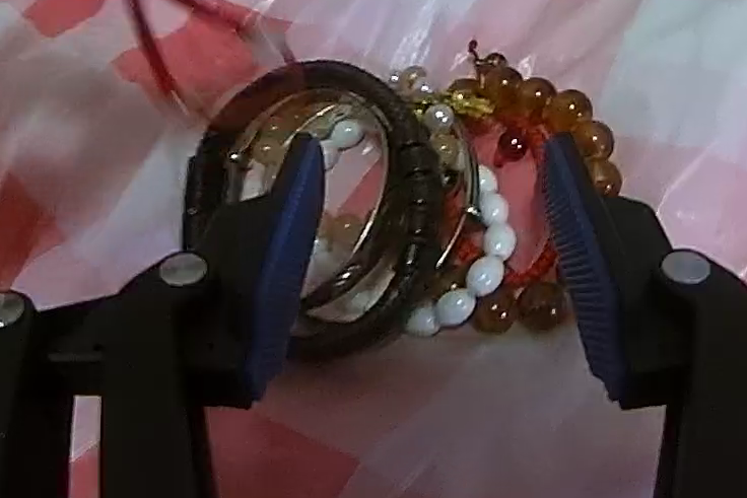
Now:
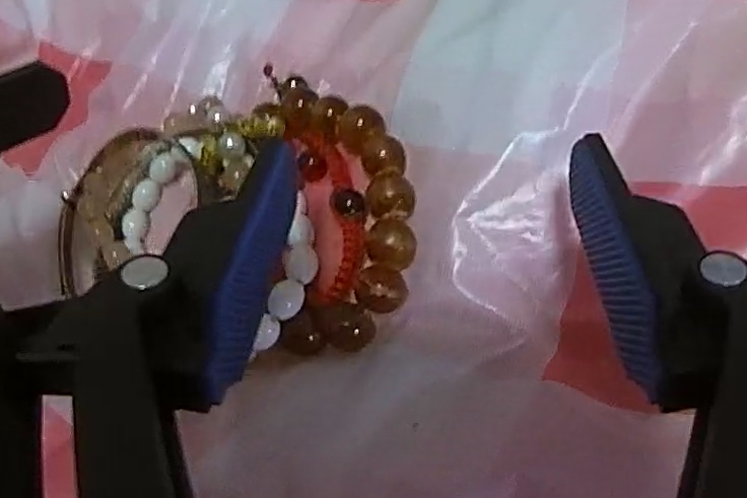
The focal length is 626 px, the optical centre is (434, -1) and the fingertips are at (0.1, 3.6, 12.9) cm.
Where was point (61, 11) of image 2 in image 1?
out of view
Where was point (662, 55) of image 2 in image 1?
out of view
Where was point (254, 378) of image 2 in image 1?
[439, 353]
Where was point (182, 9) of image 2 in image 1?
out of view
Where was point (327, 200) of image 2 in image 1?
[528, 179]
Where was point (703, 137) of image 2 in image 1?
out of view
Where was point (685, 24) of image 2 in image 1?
out of view
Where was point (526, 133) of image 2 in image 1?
[727, 132]
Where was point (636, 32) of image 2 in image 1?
out of view
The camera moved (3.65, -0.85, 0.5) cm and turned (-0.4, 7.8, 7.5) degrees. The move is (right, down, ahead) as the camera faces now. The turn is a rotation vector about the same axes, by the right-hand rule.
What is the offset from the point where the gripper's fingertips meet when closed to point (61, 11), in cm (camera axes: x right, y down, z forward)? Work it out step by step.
Match in image 1: out of view, so can't triangulate
Depth ≈ 21.7 cm
Right of the camera ≈ -14.8 cm
Down from the camera ≈ 0.5 cm
From the fingertips = (right, down, depth) - fingertips = (-14.8, 0.5, 21.7) - (0.1, 3.6, 12.9) = (-14.9, -3.1, 8.8) cm
Is that point where the fingertips would close? no
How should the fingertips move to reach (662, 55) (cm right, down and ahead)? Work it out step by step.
Match in image 1: out of view, so can't triangulate
Depth ≈ 15.2 cm
Right of the camera ≈ 5.8 cm
Down from the camera ≈ 1.4 cm
From the fingertips = (right, down, depth) - fingertips = (5.8, 1.4, 15.2) - (0.1, 3.6, 12.9) = (5.7, -2.2, 2.3) cm
Is that point where the fingertips would close? no
